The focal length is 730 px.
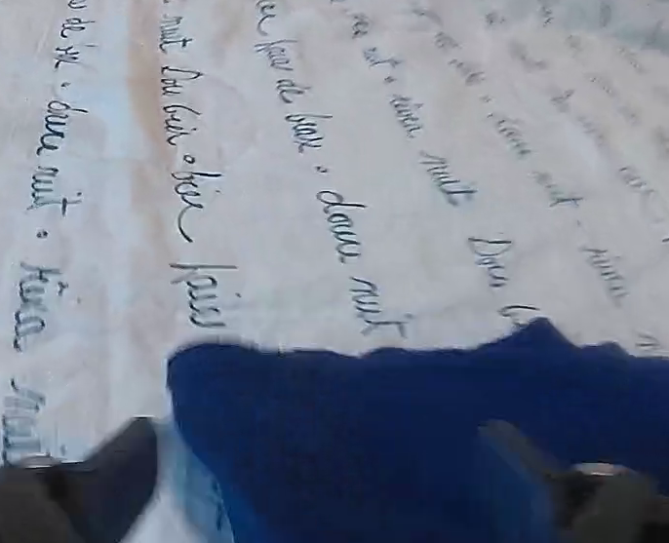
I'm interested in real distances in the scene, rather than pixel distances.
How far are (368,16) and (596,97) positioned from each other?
0.178m

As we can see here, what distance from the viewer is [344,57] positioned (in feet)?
1.485

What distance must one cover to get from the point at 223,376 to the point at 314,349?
0.041 m

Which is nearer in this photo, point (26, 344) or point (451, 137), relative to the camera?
point (26, 344)

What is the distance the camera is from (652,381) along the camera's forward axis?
0.274 meters

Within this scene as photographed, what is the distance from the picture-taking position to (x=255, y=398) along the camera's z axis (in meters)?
0.234

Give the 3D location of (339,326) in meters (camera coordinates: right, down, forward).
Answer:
(0.002, 0.021, 0.284)

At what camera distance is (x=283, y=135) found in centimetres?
37.2

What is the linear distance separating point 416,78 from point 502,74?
7.9 cm

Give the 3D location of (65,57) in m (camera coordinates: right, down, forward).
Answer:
(-0.153, -0.122, 0.383)

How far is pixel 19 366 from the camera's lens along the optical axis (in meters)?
0.234

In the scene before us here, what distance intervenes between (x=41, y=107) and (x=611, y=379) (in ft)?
0.971

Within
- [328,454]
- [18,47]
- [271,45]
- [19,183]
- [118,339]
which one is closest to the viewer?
[328,454]

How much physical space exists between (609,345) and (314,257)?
0.136 m

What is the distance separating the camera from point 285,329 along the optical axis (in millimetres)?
276

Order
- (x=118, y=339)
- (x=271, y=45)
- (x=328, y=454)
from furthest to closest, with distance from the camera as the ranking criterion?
(x=271, y=45)
(x=118, y=339)
(x=328, y=454)

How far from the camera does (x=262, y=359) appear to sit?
25.4cm

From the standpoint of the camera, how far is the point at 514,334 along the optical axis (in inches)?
11.83

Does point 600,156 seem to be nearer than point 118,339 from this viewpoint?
No

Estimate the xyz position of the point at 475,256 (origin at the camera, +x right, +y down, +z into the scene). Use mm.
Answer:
(65, -7, 333)

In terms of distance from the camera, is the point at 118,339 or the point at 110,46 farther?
the point at 110,46

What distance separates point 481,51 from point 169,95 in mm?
249

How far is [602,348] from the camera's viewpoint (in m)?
0.300
